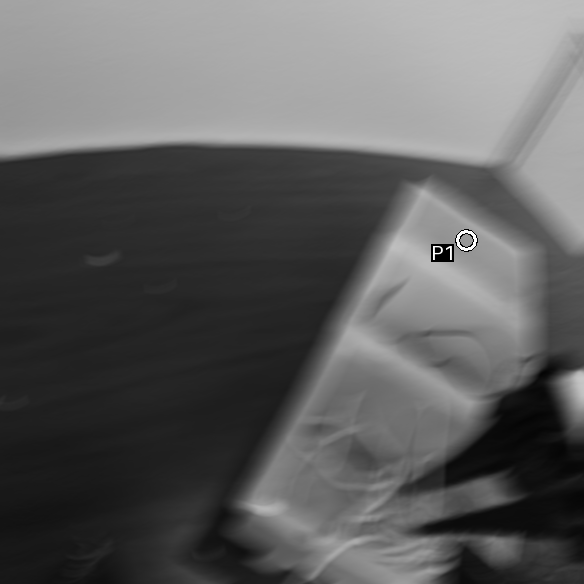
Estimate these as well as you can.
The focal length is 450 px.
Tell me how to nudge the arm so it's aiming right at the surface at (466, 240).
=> Right 0.186 m, up 0.001 m
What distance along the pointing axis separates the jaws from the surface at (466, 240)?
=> 0.363 m
